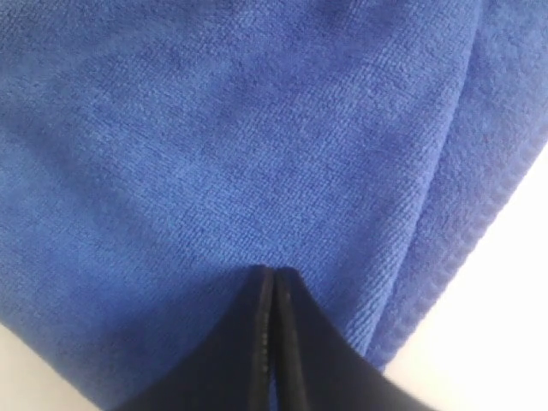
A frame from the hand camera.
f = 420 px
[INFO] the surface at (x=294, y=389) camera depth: 64 mm
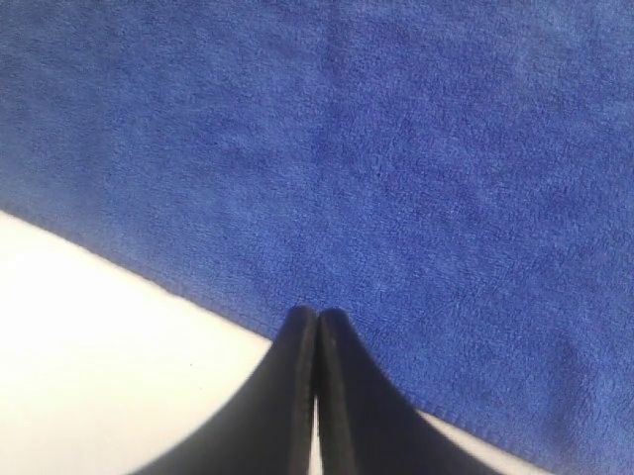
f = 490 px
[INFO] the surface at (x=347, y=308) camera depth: 227 mm
